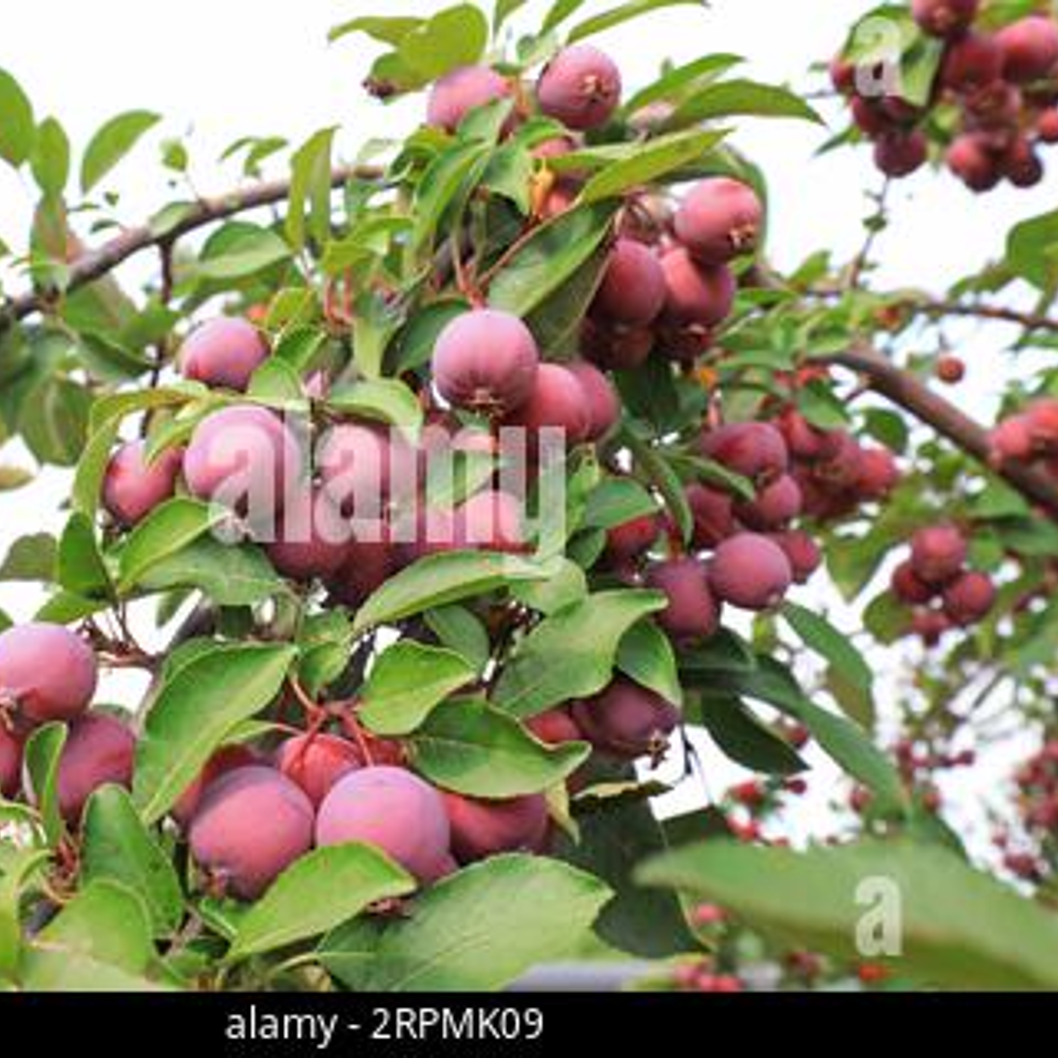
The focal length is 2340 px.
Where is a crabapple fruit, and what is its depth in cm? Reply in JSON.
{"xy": [249, 828], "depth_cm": 55.5}
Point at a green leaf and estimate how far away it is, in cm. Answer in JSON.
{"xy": [471, 930], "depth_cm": 53.8}
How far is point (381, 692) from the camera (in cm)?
59.1
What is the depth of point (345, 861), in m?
0.526
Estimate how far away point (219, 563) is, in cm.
62.3
